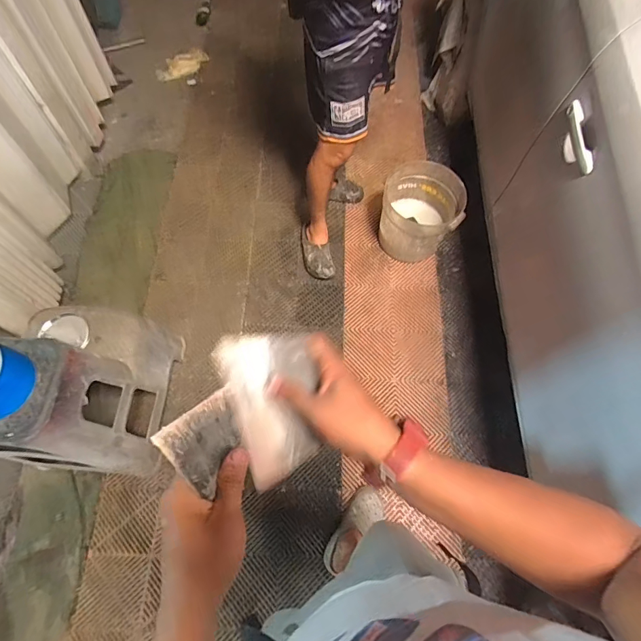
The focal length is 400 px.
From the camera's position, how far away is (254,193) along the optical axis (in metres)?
1.861

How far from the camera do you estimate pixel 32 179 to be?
1.478 metres

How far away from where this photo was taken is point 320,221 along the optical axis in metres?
1.601

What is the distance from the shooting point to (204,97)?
209.4 centimetres

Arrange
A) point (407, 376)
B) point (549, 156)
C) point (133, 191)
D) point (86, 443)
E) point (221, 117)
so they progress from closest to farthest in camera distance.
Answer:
point (86, 443) < point (549, 156) < point (407, 376) < point (133, 191) < point (221, 117)

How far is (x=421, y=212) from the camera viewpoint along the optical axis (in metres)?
1.718

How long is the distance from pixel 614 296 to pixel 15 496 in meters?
1.834

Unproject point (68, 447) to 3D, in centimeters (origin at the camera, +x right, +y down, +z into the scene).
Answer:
(-59.5, 30.1, 95.0)

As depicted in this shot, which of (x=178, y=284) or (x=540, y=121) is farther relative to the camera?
(x=178, y=284)

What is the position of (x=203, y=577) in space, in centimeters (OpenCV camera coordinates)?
(-9.2, 20.2, 31.5)

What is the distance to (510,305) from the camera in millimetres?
1383

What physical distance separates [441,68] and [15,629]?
278.8 centimetres

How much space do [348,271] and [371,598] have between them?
1395mm

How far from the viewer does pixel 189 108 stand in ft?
6.722

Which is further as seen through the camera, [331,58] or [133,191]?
[133,191]

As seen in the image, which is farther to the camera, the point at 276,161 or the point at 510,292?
the point at 276,161

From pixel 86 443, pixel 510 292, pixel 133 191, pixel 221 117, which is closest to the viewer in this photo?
pixel 86 443

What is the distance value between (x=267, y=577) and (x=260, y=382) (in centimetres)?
112.5

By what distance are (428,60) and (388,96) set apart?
31.0cm

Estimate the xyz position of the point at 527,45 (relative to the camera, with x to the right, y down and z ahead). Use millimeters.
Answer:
(670, -890, 1301)

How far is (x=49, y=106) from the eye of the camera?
1.516m

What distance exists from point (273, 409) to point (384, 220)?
1.356 m

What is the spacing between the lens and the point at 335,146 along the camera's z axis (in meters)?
1.312
